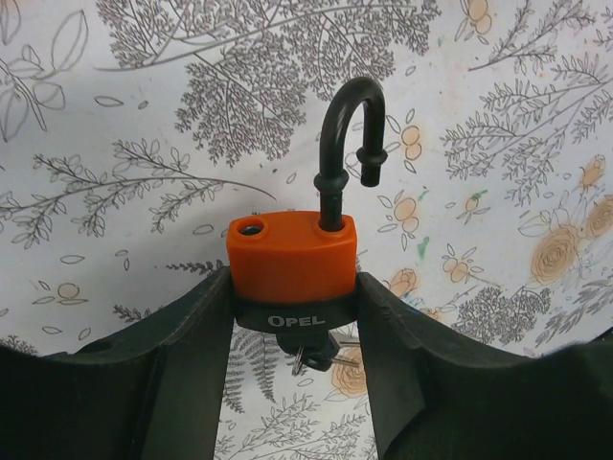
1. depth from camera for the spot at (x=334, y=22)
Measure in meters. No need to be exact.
The depth is 0.15m.
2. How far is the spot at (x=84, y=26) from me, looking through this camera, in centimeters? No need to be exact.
Looks like 12cm.
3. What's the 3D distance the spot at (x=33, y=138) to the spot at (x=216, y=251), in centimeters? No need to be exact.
Roughly 8cm.
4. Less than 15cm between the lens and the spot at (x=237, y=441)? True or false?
False
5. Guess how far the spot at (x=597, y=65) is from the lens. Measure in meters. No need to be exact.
That's 0.20m.
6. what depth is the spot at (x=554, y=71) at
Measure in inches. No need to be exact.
The spot at (x=554, y=71) sits about 7in away.
